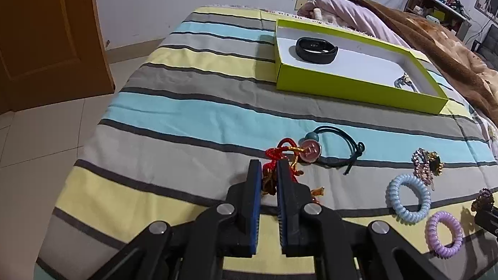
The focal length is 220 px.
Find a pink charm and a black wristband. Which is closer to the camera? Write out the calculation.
Pink charm: pixel (309, 155), depth: about 18.6 cm
Black wristband: pixel (319, 57), depth: about 30.3 cm
Compare the depths: 18.6 < 30.3
Closer: pink charm
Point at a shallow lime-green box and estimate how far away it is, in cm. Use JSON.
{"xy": [367, 65], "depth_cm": 34.6}
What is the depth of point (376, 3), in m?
0.698
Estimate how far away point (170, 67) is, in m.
0.249
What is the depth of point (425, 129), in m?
0.251
